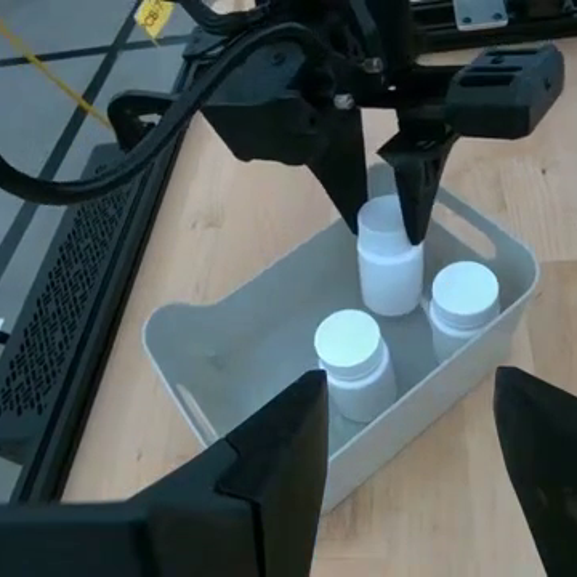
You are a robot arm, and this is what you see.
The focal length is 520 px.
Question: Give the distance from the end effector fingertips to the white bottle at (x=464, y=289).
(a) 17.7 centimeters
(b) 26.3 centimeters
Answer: a

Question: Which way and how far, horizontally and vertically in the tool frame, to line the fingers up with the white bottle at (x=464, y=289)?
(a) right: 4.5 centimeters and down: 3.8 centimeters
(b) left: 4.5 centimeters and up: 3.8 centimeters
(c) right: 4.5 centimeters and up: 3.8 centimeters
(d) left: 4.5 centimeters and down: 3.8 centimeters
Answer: a

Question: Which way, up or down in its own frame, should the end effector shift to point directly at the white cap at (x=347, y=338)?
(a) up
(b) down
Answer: b

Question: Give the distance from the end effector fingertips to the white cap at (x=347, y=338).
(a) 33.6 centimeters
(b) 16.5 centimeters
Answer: b

